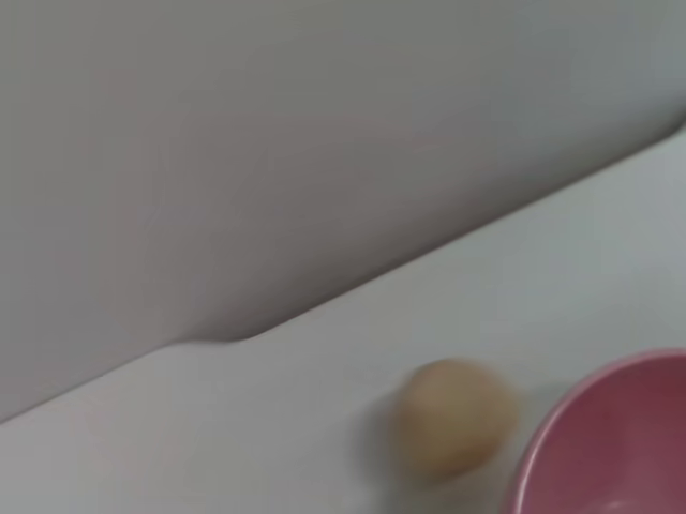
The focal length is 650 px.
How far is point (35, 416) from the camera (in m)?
0.39
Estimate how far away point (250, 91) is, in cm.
30.8
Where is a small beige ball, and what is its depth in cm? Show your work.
Location: (450, 416)
Endpoints: (406, 380), (491, 458)
Span in the image = √((491 − 406)² + (458 − 380)²) = 115 px
True span ≈ 5.7 cm
Depth = focal length × true span / span in the image = 650 × 5.7 / 115 = 32.2 cm
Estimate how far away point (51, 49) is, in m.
0.26
